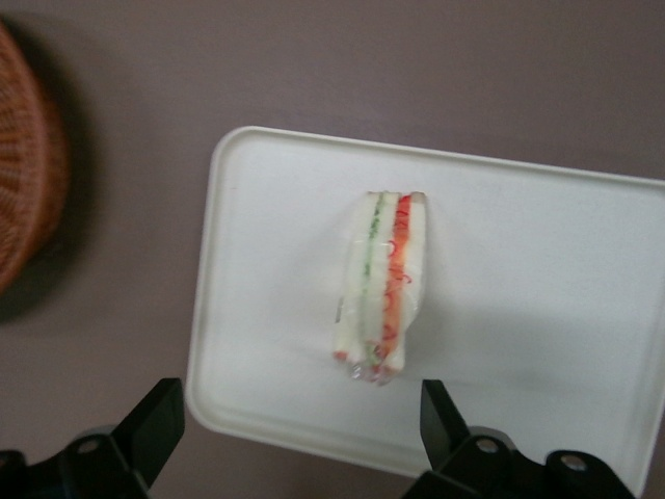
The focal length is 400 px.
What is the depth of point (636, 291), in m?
0.305
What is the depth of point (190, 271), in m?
0.359
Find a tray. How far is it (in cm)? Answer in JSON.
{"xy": [540, 300], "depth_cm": 31.7}
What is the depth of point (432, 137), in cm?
31.9
